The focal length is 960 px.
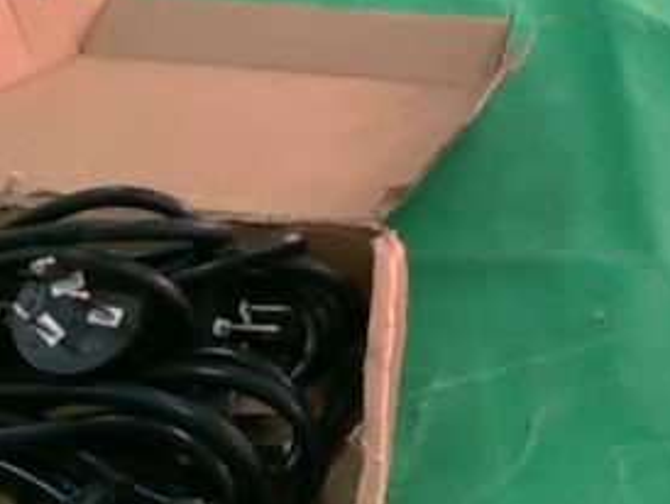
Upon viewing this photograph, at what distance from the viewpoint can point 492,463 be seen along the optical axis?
0.295 m

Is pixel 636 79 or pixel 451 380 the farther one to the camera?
pixel 636 79

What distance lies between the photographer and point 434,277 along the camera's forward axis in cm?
36.3

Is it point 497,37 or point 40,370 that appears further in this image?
point 497,37

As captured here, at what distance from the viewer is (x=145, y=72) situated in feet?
1.645

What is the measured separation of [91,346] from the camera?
0.973ft

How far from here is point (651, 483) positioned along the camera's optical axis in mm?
280

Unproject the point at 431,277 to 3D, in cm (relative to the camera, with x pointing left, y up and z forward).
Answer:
(-3.7, -1.0, 36.3)

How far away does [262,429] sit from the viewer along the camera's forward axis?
30.1 centimetres

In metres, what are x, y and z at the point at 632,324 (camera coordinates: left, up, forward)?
(-0.104, -0.026, 0.331)

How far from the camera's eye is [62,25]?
1.723ft

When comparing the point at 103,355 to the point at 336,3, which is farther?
the point at 336,3

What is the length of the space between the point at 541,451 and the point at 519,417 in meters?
0.015

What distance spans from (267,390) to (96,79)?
262mm

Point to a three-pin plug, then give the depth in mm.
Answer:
[59,319], 301 mm

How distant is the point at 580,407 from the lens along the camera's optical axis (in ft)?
1.004

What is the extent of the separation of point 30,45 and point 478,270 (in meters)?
0.273

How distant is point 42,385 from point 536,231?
0.184 m
